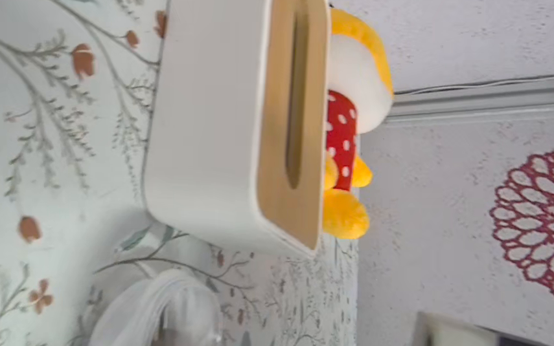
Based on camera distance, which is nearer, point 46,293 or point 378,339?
point 46,293

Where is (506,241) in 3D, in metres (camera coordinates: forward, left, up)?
(0.789, -0.309, -0.092)

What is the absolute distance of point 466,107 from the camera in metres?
0.819

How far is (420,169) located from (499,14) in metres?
0.264

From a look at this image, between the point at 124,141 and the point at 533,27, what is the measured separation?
0.626 meters

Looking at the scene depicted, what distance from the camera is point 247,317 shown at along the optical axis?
321 millimetres

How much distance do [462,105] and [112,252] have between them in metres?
0.735

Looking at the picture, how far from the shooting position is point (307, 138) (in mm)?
282

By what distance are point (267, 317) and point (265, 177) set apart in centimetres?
17.6

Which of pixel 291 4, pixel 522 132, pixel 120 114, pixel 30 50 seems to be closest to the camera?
pixel 30 50

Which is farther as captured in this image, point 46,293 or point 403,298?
point 403,298

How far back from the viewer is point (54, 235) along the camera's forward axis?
15.2 centimetres

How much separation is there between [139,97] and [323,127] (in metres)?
0.147

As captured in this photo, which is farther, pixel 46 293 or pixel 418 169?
pixel 418 169

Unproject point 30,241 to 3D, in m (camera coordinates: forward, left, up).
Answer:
(0.141, 0.087, -0.024)

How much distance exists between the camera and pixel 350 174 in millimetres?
395

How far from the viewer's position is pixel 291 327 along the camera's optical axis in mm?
405

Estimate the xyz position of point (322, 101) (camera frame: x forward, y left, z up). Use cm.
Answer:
(32.0, -2.6, 4.6)

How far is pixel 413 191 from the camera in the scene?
0.841 metres

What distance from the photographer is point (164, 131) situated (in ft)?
0.710

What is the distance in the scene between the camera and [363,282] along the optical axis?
84.3cm

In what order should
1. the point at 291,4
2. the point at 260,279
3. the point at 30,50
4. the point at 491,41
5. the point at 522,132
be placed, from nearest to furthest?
the point at 30,50 < the point at 291,4 < the point at 260,279 < the point at 491,41 < the point at 522,132

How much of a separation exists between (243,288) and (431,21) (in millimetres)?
475
